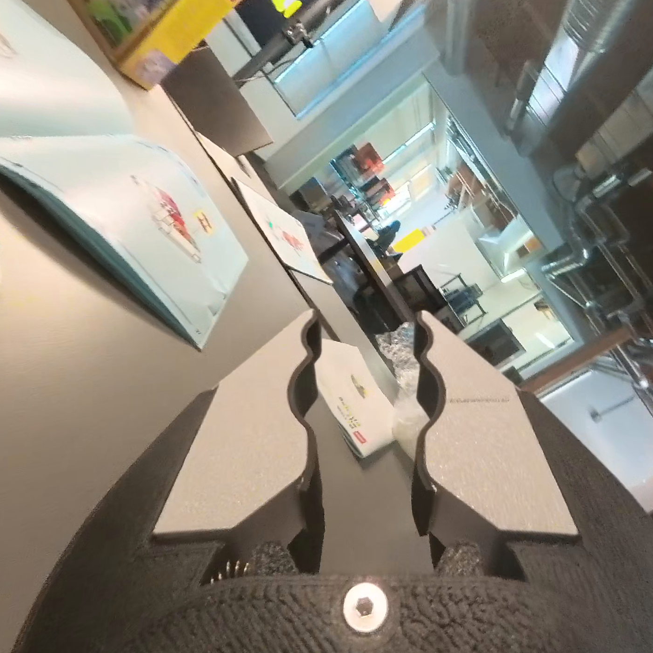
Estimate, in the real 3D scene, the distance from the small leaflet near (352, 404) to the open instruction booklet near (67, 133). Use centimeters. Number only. 27.4
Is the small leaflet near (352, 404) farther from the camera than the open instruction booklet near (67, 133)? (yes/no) yes
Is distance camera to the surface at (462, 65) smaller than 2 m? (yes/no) no
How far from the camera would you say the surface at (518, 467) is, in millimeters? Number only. 68
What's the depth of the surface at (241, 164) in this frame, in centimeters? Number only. 58.3
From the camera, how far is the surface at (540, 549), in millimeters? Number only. 55
